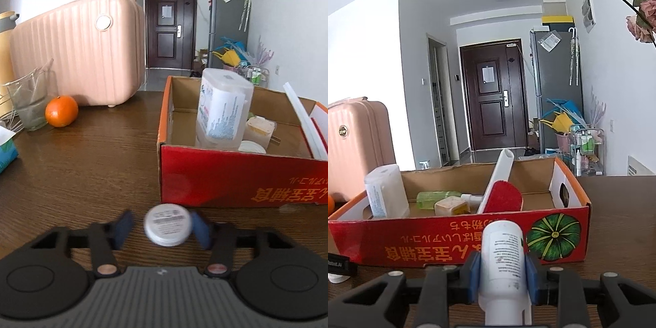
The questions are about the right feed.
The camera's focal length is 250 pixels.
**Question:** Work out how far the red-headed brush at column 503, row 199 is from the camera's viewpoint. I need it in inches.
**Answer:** ~13.2 inches.

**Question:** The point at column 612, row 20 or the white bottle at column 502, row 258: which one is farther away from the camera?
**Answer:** The point at column 612, row 20.

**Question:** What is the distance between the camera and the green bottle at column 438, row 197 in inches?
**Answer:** ~17.0 inches.

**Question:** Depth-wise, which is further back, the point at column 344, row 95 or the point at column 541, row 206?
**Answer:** The point at column 344, row 95.

